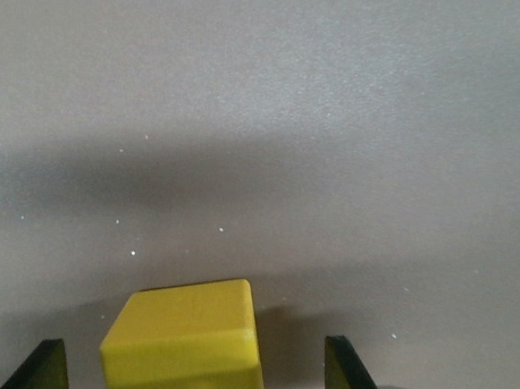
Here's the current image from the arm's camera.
Operator: how much left or right till im lined up with the yellow block
Robot: Left: 0.3 cm.
